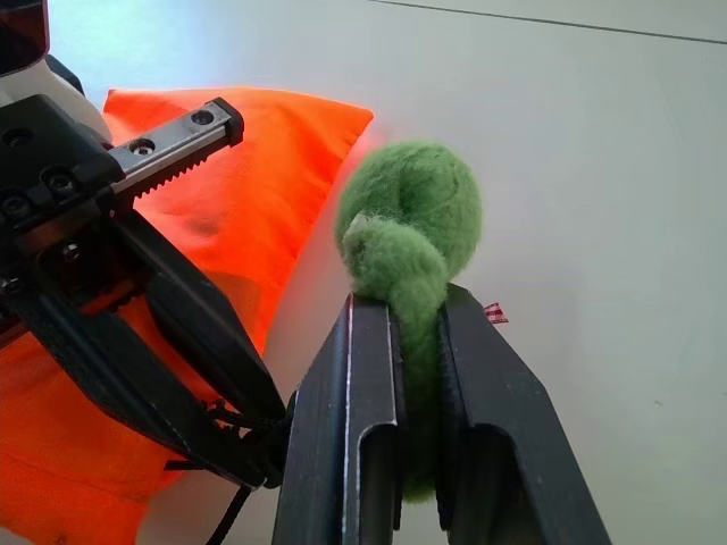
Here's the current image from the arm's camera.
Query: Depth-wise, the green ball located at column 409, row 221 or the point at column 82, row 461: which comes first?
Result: green ball located at column 409, row 221
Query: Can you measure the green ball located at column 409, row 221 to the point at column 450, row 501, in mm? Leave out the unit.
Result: 49
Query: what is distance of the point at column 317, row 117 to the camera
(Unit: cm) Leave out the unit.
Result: 20.5
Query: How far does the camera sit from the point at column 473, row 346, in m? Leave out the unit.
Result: 0.066
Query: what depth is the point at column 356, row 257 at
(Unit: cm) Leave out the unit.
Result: 8.0
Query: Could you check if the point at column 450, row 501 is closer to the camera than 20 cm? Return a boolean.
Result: True
